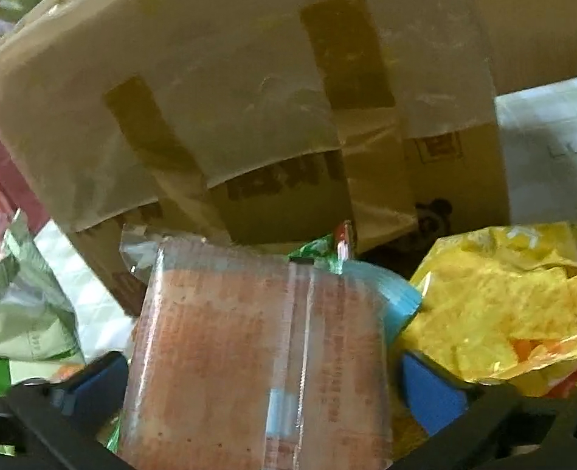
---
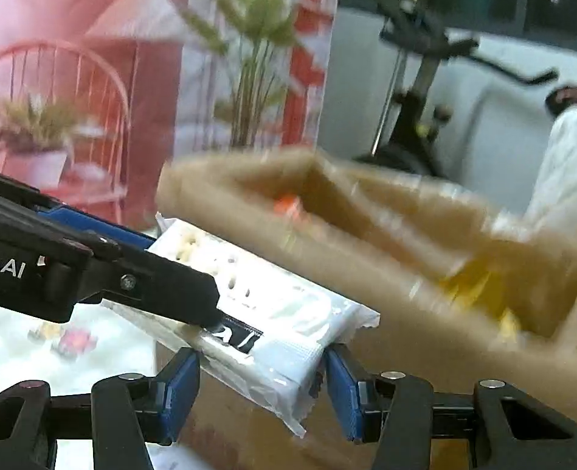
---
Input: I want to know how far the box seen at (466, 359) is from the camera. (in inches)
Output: It's 7.1 inches away.
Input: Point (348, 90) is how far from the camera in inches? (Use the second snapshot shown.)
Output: About 63.1 inches.
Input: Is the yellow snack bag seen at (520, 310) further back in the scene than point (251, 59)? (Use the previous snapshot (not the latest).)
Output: Nope.
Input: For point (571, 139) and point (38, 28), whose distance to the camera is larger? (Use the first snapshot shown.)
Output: My answer is point (571, 139).
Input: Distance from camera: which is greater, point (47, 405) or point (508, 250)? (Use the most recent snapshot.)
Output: Point (508, 250), it's more distant.
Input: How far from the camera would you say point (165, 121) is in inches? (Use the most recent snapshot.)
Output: That's 40.3 inches.
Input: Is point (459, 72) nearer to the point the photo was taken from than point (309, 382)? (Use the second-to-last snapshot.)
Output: Nope.
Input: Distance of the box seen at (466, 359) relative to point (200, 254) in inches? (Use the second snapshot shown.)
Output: Close to 4.7 inches.
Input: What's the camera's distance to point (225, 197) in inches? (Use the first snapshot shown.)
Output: Approximately 9.6 inches.
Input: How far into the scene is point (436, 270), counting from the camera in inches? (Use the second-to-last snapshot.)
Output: Somewhere near 6.5 inches.
